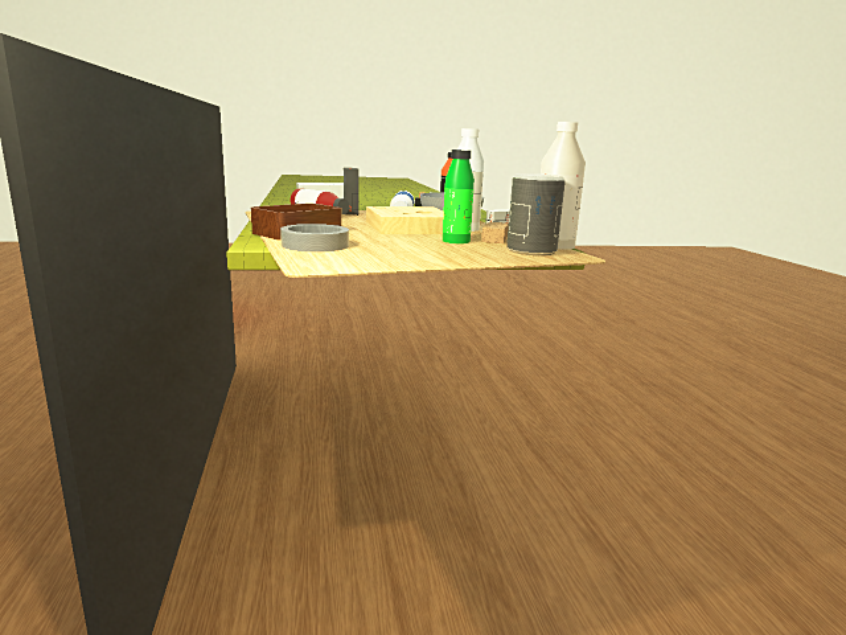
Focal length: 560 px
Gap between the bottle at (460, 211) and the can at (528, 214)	6.5 centimeters
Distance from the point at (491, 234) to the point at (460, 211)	6.8 centimeters
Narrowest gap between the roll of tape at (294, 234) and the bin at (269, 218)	1.4 centimeters
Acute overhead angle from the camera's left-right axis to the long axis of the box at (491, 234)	76 deg
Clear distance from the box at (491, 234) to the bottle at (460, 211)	1.8 centimeters
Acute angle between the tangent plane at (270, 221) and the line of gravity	0 deg
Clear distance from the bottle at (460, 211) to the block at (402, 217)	4.9 centimeters
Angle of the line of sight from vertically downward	73 deg
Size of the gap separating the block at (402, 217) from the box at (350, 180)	8.7 centimeters
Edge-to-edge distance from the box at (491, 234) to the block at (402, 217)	5.1 centimeters
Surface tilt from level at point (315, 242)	90 deg
